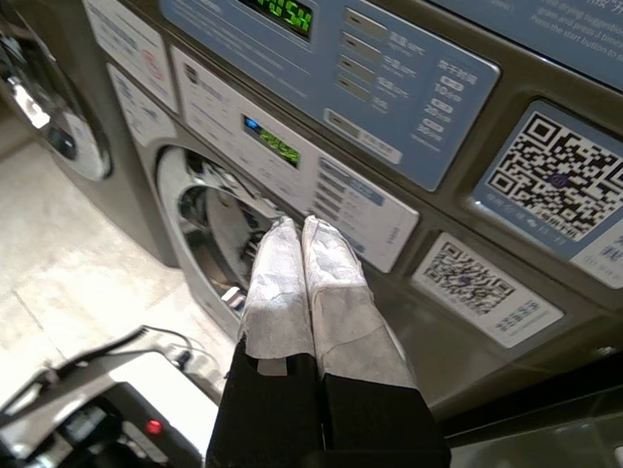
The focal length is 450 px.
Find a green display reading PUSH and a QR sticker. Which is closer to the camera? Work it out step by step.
Green display reading PUSH: pixel (259, 133), depth ≈ 42.4 cm
QR sticker: pixel (562, 176), depth ≈ 24.7 cm
Comparison: 24.7 < 42.4
Answer: QR sticker
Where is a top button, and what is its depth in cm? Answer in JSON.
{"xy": [358, 21], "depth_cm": 26.2}
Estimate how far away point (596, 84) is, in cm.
20.3
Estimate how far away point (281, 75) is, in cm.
34.2
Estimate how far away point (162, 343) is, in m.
1.343
